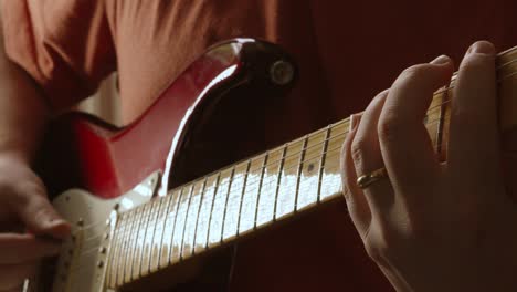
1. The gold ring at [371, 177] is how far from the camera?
Maybe 26.9 inches.
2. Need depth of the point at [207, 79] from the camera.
Looks like 36.2 inches.
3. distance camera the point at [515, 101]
I'd say 25.0 inches.
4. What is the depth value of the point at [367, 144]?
Around 26.8 inches.
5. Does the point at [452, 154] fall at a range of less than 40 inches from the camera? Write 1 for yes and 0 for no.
1
